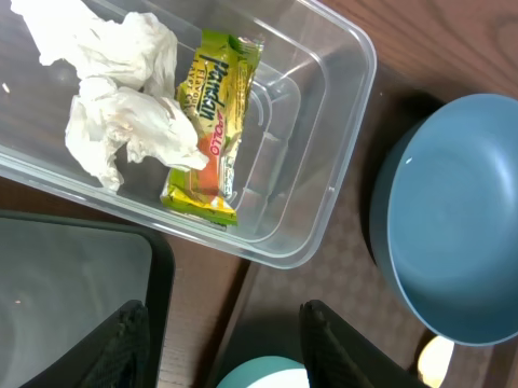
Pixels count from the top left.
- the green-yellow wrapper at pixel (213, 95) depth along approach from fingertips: 7 inches
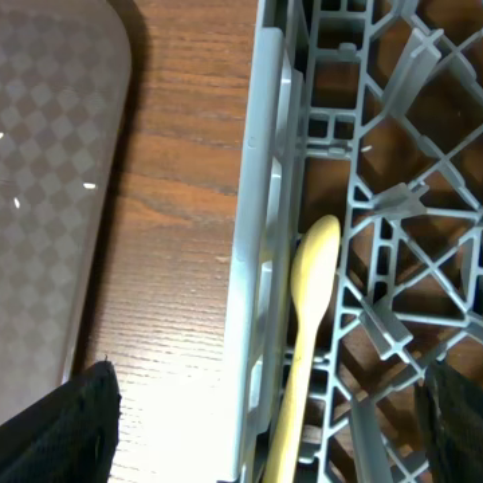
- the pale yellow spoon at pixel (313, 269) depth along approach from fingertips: 5 inches
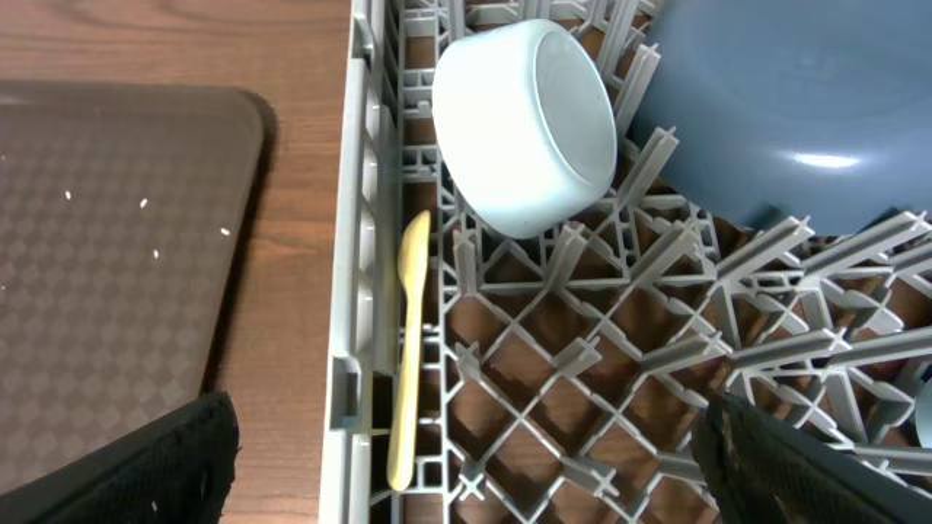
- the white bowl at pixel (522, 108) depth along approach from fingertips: 6 inches
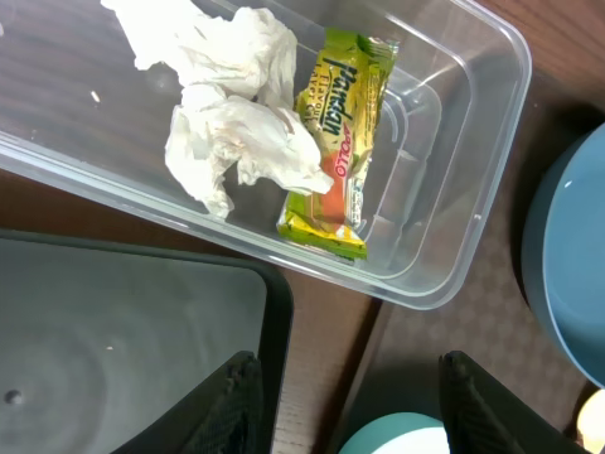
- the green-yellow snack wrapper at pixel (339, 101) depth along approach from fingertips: 7 inches
